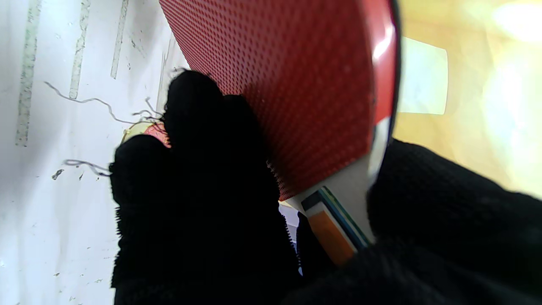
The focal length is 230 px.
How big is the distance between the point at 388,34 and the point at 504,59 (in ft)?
2.643

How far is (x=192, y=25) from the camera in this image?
0.421 ft

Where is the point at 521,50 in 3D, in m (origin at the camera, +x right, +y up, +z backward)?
(0.651, 0.264, -0.584)

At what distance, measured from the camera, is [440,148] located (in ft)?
1.700

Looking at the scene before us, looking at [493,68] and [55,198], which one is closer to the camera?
[55,198]

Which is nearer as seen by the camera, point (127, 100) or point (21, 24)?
point (21, 24)

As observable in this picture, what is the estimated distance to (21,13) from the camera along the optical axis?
0.552 ft

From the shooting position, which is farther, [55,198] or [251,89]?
[55,198]

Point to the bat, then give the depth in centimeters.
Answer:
(296,84), 7.2 centimeters

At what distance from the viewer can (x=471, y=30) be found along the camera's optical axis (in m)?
0.602

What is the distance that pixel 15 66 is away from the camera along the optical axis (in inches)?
6.77

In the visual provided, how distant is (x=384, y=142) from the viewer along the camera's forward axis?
0.207ft

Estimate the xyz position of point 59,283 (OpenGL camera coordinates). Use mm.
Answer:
(-236, -147, -255)

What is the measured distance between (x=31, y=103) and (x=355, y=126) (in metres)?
0.256

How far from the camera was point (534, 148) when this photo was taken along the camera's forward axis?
20.29 inches

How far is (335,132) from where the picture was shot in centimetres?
6.9

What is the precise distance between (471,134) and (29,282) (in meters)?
0.778

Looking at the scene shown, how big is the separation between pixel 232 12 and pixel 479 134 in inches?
26.06
